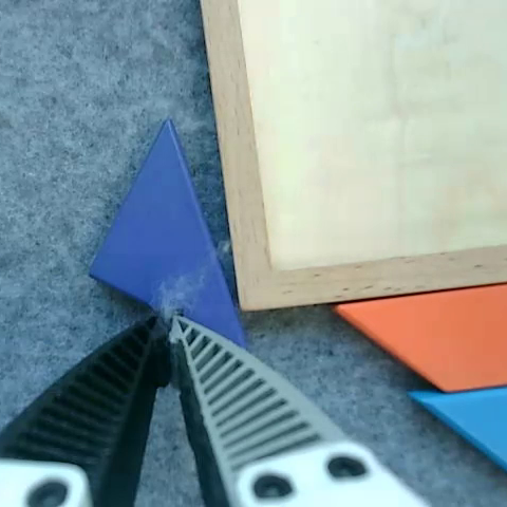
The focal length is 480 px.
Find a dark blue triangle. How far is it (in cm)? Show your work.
Location: (161, 238)
Endpoints: (90, 271), (208, 231)
Apparent size = sqrt((208 - 90)^2 + (271 - 231)^2) = 125 px
Physical size ≈ 3.2 cm
Distance from the camera = focal length * physical size / apparent size = 480 * 3.2 / 125 = 12.3 cm
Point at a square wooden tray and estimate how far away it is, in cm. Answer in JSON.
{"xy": [227, 158], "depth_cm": 12.6}
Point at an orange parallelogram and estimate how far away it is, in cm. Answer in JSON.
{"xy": [449, 333], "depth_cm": 11.3}
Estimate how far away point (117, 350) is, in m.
0.110
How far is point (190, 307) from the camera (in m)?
0.120
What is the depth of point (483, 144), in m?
0.124
